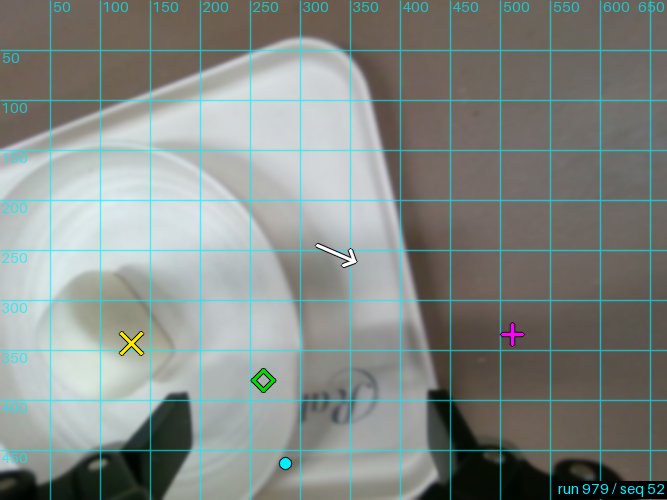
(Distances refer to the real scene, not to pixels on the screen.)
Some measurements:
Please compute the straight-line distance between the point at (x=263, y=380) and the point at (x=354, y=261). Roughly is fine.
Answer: approx 78 mm
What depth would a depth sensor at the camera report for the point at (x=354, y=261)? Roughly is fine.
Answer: The camera is 193 mm from the point at (x=354, y=261).
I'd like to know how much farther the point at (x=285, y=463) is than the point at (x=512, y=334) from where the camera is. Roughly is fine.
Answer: My estimate is 30 mm.
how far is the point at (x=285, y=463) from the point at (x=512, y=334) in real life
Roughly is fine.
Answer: Estimated: 133 mm.
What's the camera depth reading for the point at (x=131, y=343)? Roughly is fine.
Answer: Roughly 192 mm from the viewpoint.
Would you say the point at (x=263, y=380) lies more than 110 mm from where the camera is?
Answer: yes
